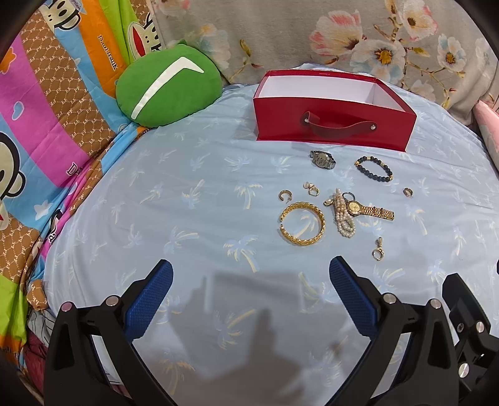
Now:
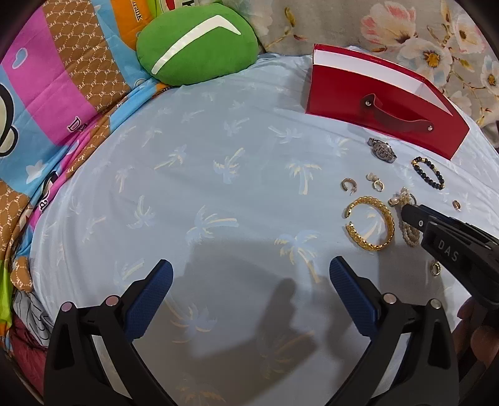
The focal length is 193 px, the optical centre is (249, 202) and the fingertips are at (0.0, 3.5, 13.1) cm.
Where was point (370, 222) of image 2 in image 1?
[303, 223]
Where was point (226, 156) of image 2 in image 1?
[191, 188]
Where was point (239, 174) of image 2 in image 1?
[200, 200]
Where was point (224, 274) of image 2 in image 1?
[189, 272]
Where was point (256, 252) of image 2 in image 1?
[210, 255]
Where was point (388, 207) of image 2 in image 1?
[321, 207]
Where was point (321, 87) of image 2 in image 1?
[264, 116]
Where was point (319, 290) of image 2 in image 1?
[257, 278]
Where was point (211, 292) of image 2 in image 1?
[181, 285]
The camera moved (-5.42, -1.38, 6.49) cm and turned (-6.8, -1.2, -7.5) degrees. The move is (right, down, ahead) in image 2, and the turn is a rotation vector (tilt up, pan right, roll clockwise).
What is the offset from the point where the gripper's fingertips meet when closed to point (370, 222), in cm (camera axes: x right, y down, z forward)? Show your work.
In image 1: (303, 223)
Lens distortion: too large to triangulate
Depth by eye ≈ 17.0 cm
Right of the camera ≈ 12.5 cm
Down from the camera ≈ 2.0 cm
From the fingertips = (right, down, depth) - fingertips = (12.5, 2.0, 17.0) - (0.0, 3.5, 13.1) = (12.5, -1.5, 3.9) cm
Would closing now pinch that exact spot? no
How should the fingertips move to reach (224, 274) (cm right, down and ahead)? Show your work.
In image 1: (189, 272)
Lens distortion: too large to triangulate
Depth by eye ≈ 15.6 cm
Right of the camera ≈ -2.2 cm
Down from the camera ≈ 6.2 cm
From the fingertips = (right, down, depth) - fingertips = (-2.2, 6.2, 15.6) - (0.0, 3.5, 13.1) = (-2.2, 2.7, 2.5) cm
Would closing now pinch that exact spot? no
